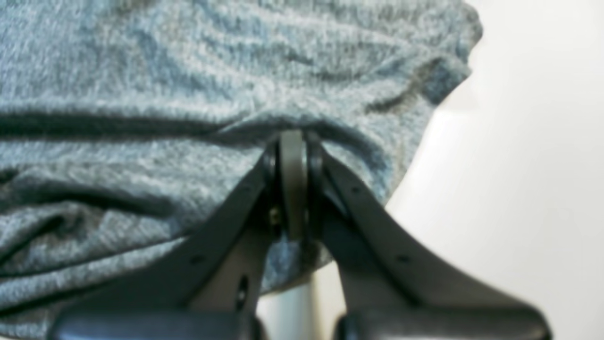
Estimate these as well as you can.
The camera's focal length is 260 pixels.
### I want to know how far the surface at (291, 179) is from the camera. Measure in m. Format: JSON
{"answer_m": 0.094}

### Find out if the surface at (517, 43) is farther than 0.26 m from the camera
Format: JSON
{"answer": false}

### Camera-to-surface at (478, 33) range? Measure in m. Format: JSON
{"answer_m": 0.169}

